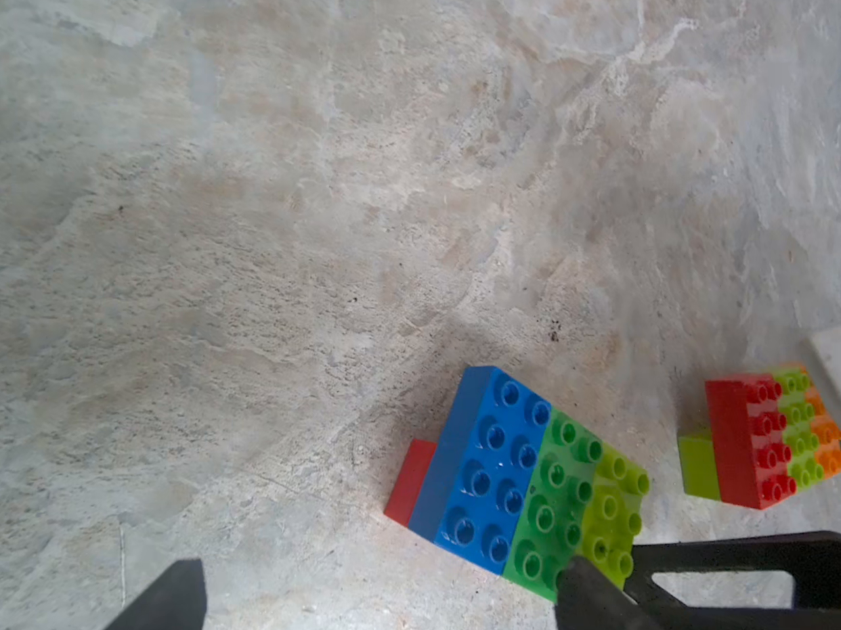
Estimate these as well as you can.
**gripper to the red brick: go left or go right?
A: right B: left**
A

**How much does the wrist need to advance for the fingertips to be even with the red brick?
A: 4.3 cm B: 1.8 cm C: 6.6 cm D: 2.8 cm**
C

